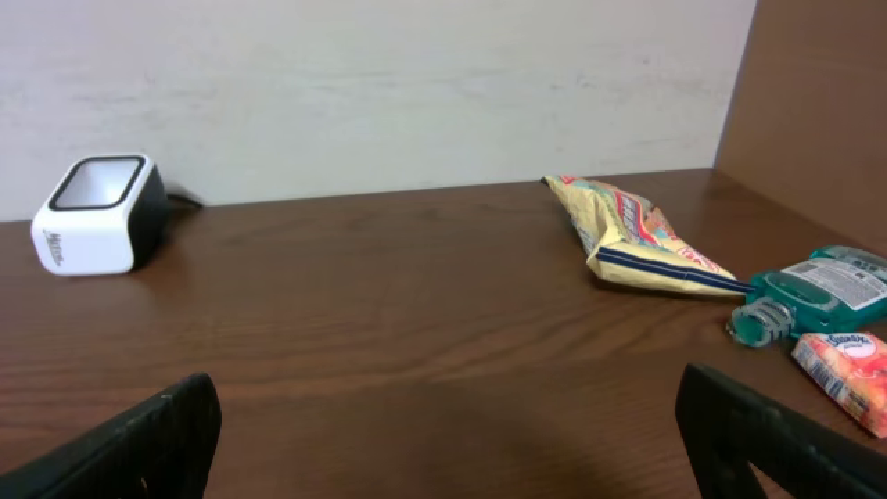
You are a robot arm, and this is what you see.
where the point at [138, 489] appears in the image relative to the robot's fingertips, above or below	below
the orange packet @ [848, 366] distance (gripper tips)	34.9 cm
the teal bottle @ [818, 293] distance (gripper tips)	40.4 cm
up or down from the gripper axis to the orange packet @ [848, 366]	down
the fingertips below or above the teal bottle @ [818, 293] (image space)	below
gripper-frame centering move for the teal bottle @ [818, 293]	30.4 cm to the right; 11.1 cm down
